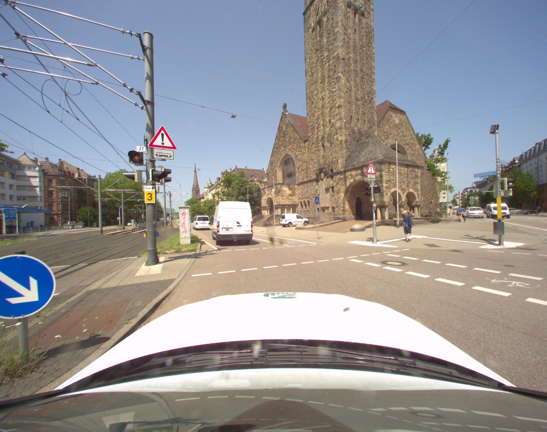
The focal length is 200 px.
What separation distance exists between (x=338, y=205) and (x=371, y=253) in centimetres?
1833

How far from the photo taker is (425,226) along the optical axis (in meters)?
19.3

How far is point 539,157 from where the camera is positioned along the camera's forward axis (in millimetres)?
55625

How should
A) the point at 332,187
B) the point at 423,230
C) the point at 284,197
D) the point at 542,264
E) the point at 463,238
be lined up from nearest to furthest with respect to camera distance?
the point at 542,264, the point at 463,238, the point at 423,230, the point at 332,187, the point at 284,197

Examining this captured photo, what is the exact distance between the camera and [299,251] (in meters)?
9.41

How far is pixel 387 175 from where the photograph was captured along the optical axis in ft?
69.2

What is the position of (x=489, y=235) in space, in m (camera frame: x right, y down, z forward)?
(13.20, 1.26, 12.73)

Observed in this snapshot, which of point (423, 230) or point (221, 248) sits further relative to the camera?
point (423, 230)

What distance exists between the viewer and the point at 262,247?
10792 millimetres

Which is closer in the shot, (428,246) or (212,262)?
(212,262)

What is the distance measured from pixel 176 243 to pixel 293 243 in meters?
6.64

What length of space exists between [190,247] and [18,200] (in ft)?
264

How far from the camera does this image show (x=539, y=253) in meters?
8.14

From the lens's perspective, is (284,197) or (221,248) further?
(284,197)

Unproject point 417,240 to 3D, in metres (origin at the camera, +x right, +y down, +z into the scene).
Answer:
(8.22, 1.51, 11.98)

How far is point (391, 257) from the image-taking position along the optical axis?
7745 mm

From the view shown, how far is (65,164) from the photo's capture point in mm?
74458

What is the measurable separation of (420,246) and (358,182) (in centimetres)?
1486

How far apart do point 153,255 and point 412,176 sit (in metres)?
26.0

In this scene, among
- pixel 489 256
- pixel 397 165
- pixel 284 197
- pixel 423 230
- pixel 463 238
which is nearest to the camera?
pixel 489 256

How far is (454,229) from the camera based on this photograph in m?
16.5

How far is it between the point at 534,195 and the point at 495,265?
74.6 m

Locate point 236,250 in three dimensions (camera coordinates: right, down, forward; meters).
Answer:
(-2.00, 1.70, 9.93)
